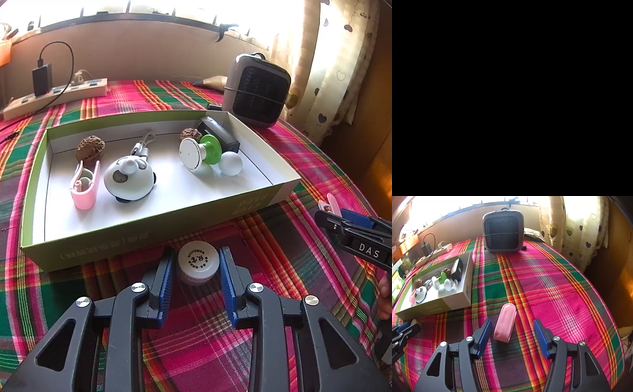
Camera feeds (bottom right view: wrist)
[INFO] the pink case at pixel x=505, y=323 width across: 0.020 metres
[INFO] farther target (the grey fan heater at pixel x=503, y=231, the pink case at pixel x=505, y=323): the grey fan heater
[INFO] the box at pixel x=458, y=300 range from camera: 0.122 metres
